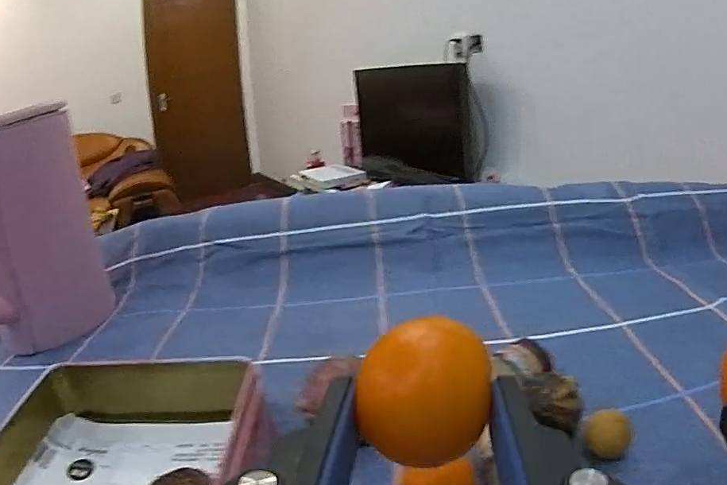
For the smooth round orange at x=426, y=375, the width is 32 millimeters.
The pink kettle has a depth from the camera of 312 millimeters.
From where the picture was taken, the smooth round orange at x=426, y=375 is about 109 millimeters away.
